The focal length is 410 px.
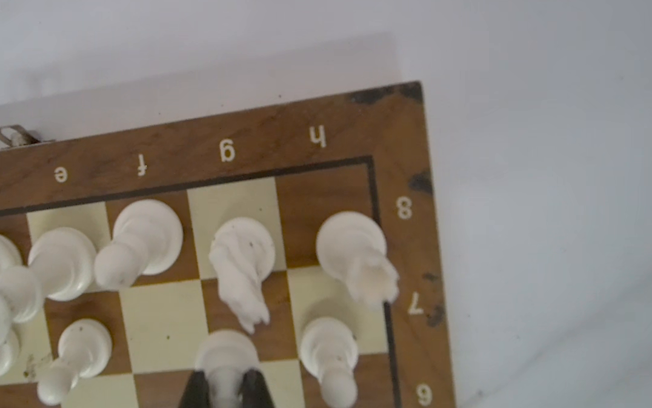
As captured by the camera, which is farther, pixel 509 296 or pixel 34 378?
pixel 509 296

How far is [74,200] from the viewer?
108 mm

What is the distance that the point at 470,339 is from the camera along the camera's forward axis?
148 millimetres

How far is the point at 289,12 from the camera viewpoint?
0.121 m

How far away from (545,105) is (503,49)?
0.064 ft

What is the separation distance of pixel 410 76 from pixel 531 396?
101 mm

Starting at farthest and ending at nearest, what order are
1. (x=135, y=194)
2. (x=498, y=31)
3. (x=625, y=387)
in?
(x=625, y=387) → (x=498, y=31) → (x=135, y=194)

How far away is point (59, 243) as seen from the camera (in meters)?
0.102

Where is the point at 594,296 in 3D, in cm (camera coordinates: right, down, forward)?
(7.6, 2.5, 15.0)

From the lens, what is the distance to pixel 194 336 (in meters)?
0.120

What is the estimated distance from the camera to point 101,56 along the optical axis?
11.5 centimetres

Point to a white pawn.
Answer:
(225,353)

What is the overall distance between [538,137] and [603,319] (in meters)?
0.056

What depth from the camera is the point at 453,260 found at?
0.142 m

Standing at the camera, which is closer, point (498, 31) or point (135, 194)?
point (135, 194)

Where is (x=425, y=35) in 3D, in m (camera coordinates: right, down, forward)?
(0.028, -0.047, 0.128)

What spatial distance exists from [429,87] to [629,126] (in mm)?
56

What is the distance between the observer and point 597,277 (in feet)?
0.488
